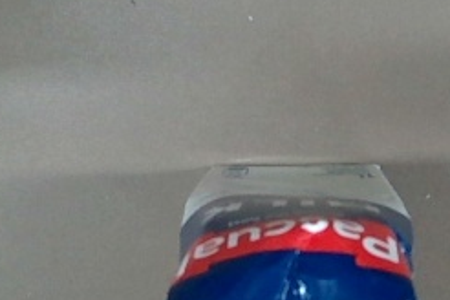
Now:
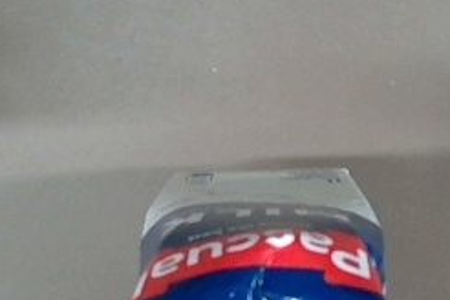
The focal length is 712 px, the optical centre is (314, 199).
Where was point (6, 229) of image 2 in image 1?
out of view
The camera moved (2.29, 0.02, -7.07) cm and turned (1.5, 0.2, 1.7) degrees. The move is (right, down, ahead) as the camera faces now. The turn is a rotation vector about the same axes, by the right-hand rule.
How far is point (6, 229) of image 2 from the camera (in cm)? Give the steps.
Match in image 1: out of view, so can't triangulate
Depth by eye ≈ 38.4 cm
